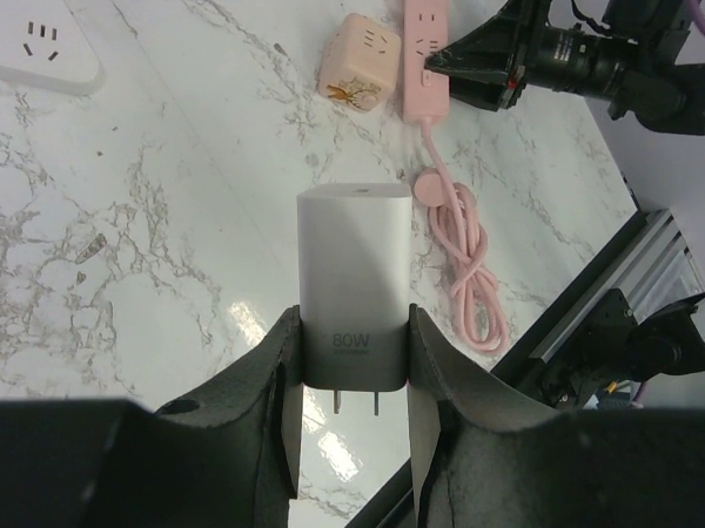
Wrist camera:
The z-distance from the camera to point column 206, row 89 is 38.4 centimeters.
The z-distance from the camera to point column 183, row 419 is 6.7 centimeters.
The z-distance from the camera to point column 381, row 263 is 12.3 centimeters.
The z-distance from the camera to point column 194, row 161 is 37.2 centimeters.
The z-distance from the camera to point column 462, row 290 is 45.5 centimeters.
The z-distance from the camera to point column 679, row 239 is 70.4 centimeters.
